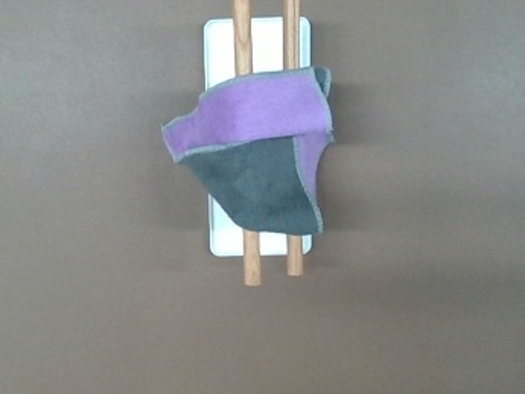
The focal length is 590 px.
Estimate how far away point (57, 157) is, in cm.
61.8
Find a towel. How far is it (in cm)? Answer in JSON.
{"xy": [257, 131], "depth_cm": 47.0}
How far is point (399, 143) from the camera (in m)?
0.607
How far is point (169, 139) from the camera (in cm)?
55.8
